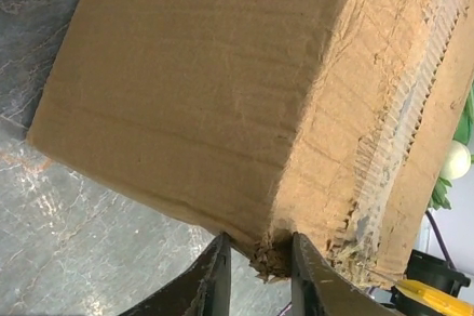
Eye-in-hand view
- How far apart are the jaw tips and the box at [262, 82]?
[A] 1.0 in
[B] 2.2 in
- [B]
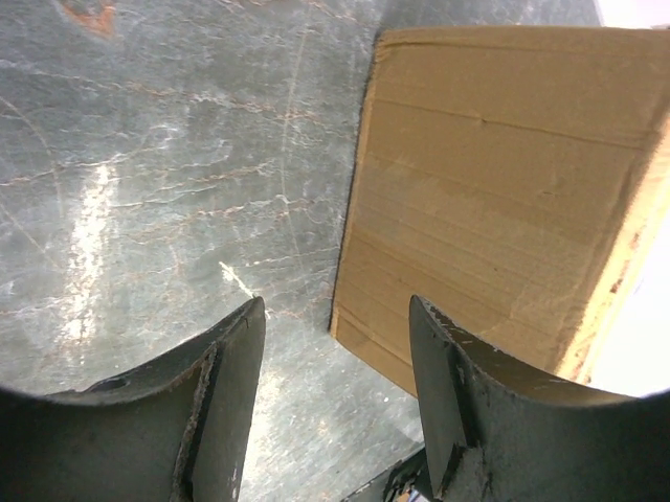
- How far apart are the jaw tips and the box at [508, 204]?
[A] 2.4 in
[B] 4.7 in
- [B]
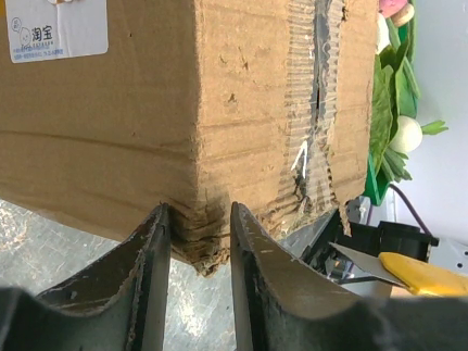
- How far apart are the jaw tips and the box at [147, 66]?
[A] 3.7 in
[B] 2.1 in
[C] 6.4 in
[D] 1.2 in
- [B]
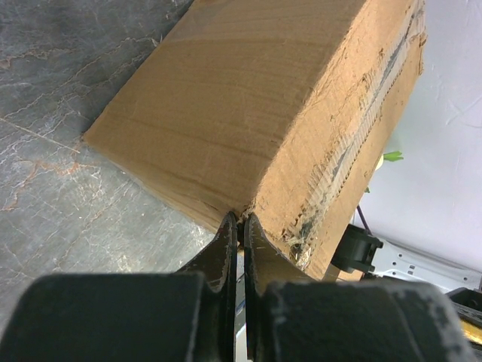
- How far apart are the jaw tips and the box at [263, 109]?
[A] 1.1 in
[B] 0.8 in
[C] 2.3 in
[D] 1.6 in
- [C]
